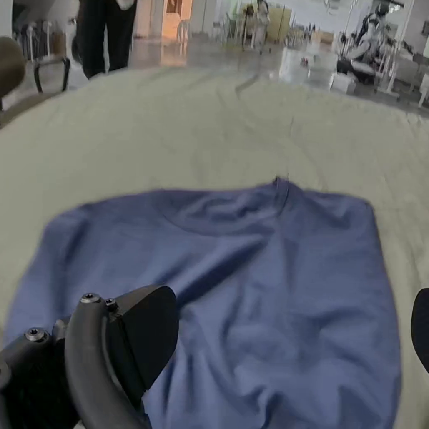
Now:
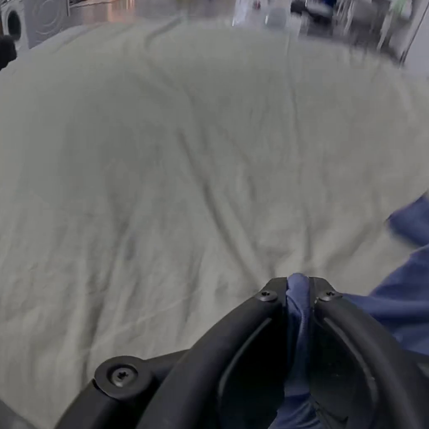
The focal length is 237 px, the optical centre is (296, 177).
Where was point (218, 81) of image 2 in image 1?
[319, 141]
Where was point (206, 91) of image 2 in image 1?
[314, 149]
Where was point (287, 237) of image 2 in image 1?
[400, 264]
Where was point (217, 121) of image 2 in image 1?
[331, 177]
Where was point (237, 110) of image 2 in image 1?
[343, 168]
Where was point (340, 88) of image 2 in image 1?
[409, 152]
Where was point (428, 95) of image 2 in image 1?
out of view
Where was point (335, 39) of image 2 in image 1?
[379, 98]
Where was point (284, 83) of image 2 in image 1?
[369, 147]
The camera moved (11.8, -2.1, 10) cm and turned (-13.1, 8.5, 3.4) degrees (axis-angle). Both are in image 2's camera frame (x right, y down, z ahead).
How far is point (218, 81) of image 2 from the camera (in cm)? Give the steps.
Match in image 1: (319, 141)
Lens distortion: too large to triangulate
Estimated depth ≈ 42.5 cm
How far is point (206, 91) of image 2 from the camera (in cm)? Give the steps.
Match in image 1: (314, 149)
Lens distortion: too large to triangulate
Estimated depth ≈ 39.2 cm
